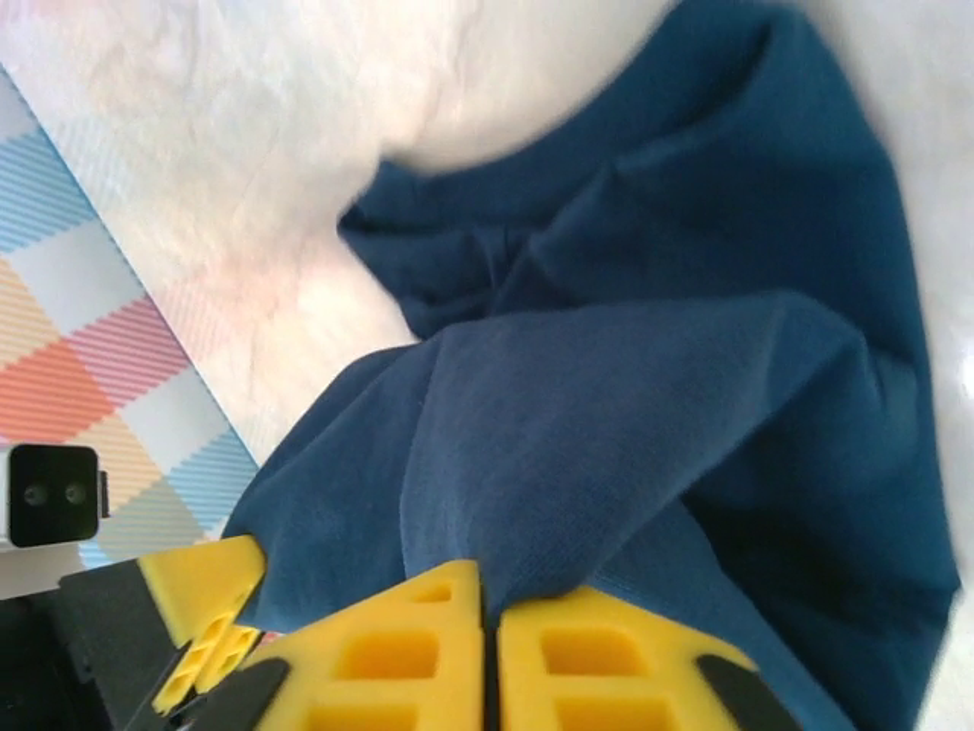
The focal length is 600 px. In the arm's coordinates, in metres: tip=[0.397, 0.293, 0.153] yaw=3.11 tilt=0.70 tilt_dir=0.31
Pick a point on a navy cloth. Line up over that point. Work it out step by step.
Navy cloth: pixel (661, 399)
Going straight down, the gripper lands at: (765, 264)
Error right in the image ≈ 0.007 m, after correcting for the viewing angle (in raw pixels, the point is left of the landing spot)
Error up in the image ≈ 0.018 m, after correcting for the viewing angle (in raw pixels, the point is below the landing spot)
Image right, in the arm's axes = (cos(yaw), sin(yaw)) = (cos(3.11), sin(3.11)) = (-1.000, 0.032)
Image up, in the arm's axes = (-sin(yaw), cos(yaw)) = (-0.032, -1.000)
Move = error right × image right + error up × image up = 0.007 × (-1.000, 0.032) + 0.018 × (-0.032, -1.000) = (-0.008, -0.018) m
New position = tip + move = (0.397, 0.293) + (-0.008, -0.018) = (0.389, 0.275) m
Length of the move = √((-0.008)² + (-0.018)²) = 0.01970 m
Already lined up (within 0.02 m)? 0.01970 < 0.02, so yes
